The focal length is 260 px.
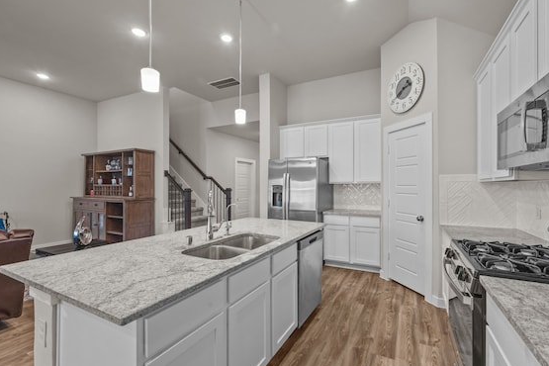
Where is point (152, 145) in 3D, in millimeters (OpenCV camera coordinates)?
(-2486, -759, 5522)

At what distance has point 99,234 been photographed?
5.57 metres

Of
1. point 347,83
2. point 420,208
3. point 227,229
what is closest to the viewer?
point 227,229

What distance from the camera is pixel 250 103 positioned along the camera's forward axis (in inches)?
226

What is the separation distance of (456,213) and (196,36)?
3892 mm

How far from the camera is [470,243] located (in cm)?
178

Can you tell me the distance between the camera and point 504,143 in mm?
1738

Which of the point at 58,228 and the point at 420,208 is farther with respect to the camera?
the point at 58,228

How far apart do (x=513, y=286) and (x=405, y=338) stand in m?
1.41

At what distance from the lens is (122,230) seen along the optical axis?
17.9 feet

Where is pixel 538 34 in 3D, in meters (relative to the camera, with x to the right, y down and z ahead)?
(1.49, -0.83, 1.37)

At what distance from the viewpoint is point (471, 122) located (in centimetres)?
269

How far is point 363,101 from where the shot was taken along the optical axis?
4461mm

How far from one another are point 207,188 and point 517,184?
5.76 metres

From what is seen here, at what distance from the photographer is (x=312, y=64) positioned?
4.27 meters

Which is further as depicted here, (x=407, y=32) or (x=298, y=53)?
(x=298, y=53)

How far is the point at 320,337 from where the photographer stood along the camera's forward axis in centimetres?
223

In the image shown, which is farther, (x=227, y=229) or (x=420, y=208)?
(x=420, y=208)

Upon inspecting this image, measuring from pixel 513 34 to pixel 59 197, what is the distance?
7.68 metres

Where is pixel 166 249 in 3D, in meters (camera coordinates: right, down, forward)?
(-0.71, 0.45, 1.77)

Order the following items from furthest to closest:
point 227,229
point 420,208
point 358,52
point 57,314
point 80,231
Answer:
point 358,52, point 420,208, point 227,229, point 80,231, point 57,314

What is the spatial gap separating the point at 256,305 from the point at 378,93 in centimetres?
401

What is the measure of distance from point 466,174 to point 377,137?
1457 millimetres
